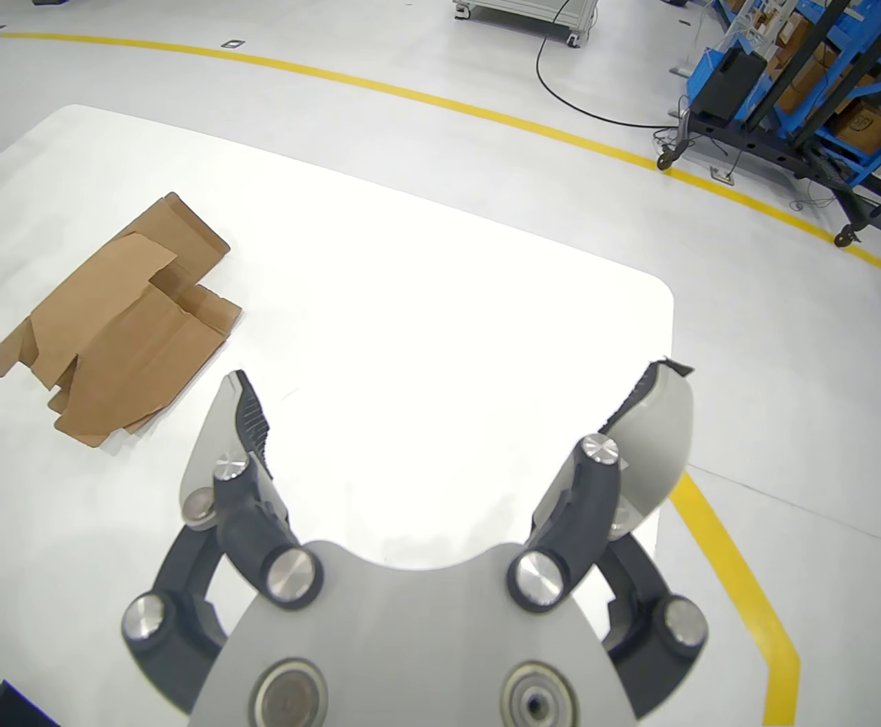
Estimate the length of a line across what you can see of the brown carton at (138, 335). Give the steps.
Actual span: about 14.1 cm
Opposite edges: (74, 270), (185, 383)
Apparent span = sqrt((185 - 74)^2 + (383 - 270)^2) = 158 px
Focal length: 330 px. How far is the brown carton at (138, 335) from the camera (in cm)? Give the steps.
Depth = focal length * actual span / apparent span = 330 * 14.1 / 158 = 29.4 cm
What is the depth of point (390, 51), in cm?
199.1
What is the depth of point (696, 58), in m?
2.398
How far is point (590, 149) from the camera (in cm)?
161.0
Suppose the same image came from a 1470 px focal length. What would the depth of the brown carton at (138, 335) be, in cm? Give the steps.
Depth = focal length * actual span / apparent span = 1470 * 14.1 / 158 = 131.2 cm
